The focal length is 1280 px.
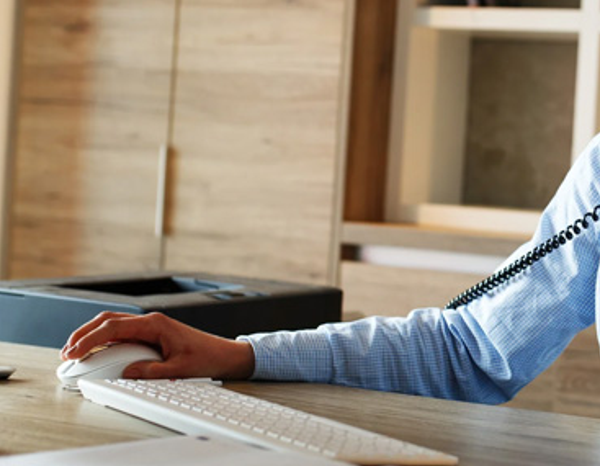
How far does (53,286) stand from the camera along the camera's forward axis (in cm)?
187

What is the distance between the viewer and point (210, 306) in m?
1.82

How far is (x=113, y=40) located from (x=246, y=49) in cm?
41

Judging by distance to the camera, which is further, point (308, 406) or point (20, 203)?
point (20, 203)

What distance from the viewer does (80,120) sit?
355cm

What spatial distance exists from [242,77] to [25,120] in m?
0.70

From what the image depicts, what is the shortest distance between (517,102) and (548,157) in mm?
177

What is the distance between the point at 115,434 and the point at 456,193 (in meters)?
2.51

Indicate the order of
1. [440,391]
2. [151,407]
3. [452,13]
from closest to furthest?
[151,407] < [440,391] < [452,13]

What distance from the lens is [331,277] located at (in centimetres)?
323

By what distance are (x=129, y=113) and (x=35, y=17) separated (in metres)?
0.42

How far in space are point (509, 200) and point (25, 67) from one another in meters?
1.40

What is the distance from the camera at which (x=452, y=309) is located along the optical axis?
168cm

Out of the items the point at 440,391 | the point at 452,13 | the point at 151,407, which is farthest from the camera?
the point at 452,13

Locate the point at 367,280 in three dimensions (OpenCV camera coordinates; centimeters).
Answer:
(17, 12, 317)

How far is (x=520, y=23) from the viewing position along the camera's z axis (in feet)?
10.3

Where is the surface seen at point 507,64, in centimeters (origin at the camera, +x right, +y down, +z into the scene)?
(57, -46, 350)

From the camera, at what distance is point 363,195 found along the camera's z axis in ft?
10.7

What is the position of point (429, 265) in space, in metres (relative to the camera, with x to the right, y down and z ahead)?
(0.31, 0.08, 3.11)

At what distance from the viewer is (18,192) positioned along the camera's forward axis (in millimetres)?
3632

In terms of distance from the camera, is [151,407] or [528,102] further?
[528,102]

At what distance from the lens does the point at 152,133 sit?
3.44 metres
